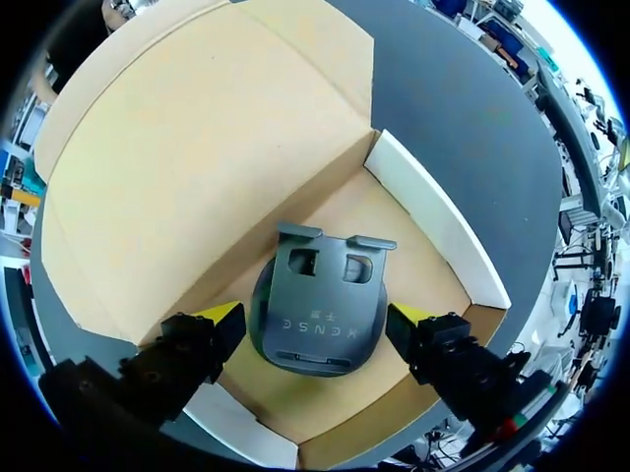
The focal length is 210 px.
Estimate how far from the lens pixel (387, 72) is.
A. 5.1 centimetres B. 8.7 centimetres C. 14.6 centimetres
C
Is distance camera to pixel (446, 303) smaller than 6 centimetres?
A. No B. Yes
A
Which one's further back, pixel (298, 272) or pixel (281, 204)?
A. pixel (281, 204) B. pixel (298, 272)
B
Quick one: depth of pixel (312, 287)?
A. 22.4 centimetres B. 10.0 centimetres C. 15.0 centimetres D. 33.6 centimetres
B
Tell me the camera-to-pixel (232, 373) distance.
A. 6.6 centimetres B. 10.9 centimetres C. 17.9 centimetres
B
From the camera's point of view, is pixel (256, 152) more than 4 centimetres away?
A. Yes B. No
A
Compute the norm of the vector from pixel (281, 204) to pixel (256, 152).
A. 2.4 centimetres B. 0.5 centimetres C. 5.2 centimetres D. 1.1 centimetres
A
